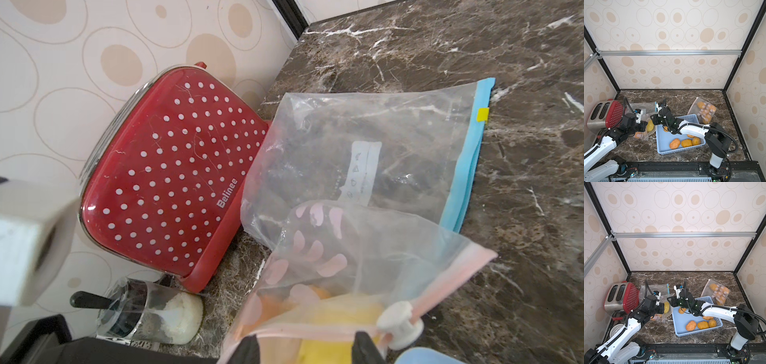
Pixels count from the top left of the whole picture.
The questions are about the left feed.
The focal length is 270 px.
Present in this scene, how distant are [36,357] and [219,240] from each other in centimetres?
26.3

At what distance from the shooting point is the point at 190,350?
0.36m

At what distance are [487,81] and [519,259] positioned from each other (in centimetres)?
18.1

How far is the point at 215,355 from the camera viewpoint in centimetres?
32.9

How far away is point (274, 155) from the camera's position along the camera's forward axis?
1.249 feet

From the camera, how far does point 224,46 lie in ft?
1.85

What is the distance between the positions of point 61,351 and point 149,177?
8.96 inches

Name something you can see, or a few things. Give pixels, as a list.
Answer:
- glass jar (149, 313)
- white slider (400, 325)

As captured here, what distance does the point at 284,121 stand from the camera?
1.290 ft

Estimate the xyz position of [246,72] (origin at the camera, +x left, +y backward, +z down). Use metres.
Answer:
(0.098, -0.603, -0.225)

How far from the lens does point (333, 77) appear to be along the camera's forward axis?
457 millimetres

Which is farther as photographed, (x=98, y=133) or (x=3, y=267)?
(x=98, y=133)

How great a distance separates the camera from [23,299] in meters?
0.08

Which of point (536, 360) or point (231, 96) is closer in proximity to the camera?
point (536, 360)

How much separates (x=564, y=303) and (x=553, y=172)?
0.10 metres

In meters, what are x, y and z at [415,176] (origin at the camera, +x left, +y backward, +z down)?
(-0.132, -0.278, -0.005)

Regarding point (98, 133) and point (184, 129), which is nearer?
point (184, 129)

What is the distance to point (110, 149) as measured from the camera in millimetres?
309
